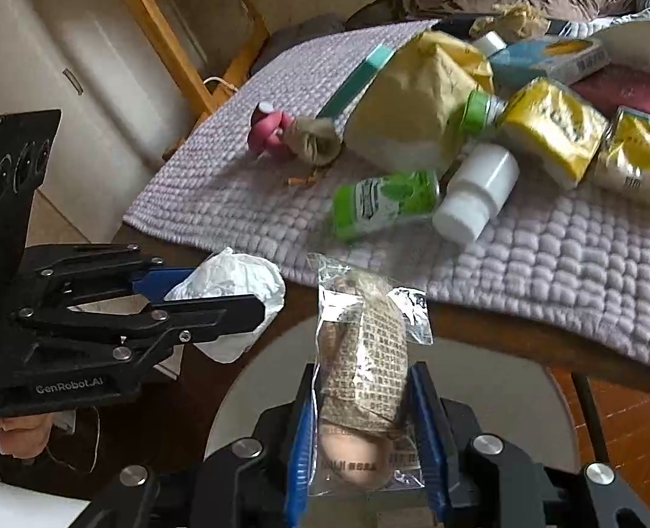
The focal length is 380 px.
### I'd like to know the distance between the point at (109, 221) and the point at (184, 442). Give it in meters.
about 0.881 m

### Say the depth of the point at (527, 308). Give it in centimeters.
about 15.7 cm

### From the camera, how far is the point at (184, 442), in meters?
about 1.226 m

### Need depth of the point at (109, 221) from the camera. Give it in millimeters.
about 1313 mm

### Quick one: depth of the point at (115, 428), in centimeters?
about 138.1 cm

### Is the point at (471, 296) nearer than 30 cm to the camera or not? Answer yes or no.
yes

